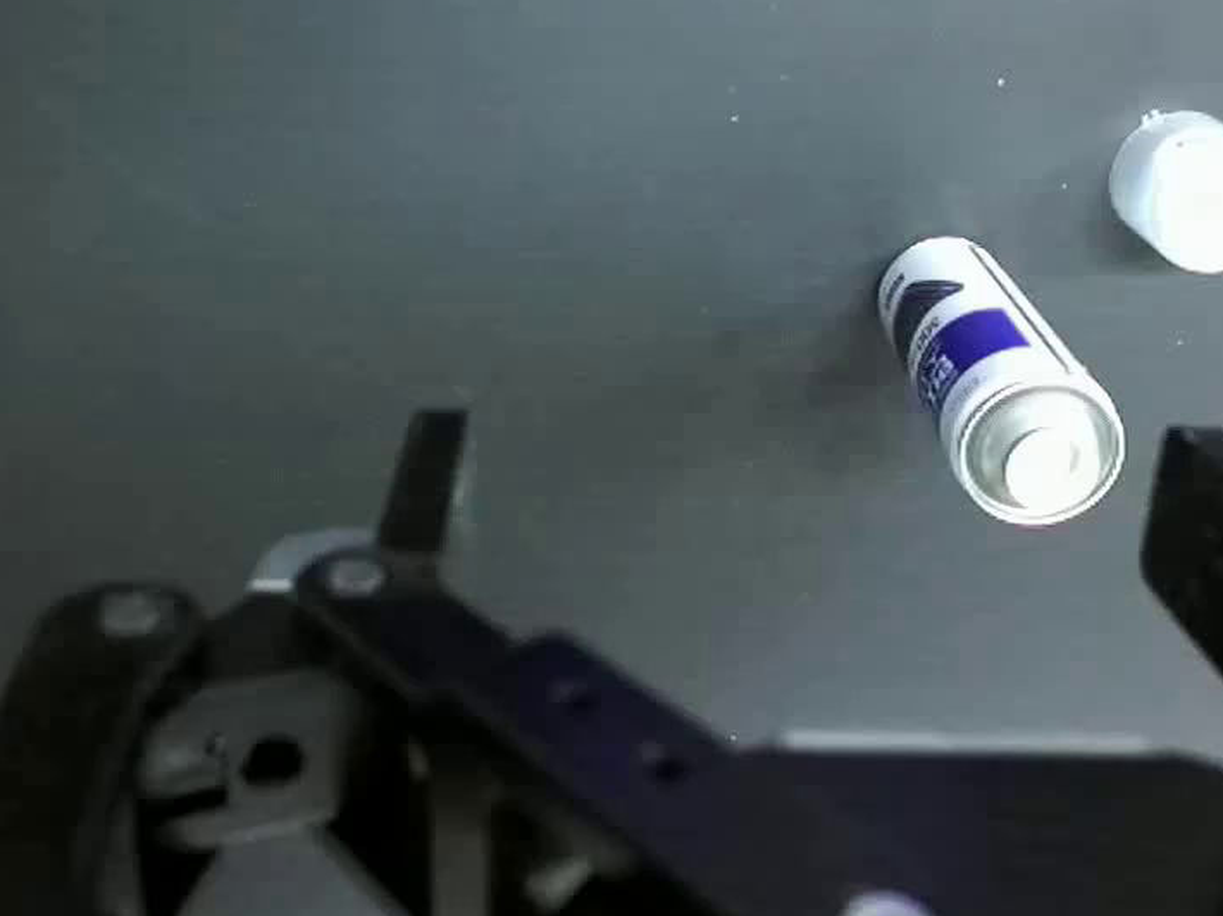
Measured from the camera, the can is 46.1 cm away.
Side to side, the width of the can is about 6.2 cm.
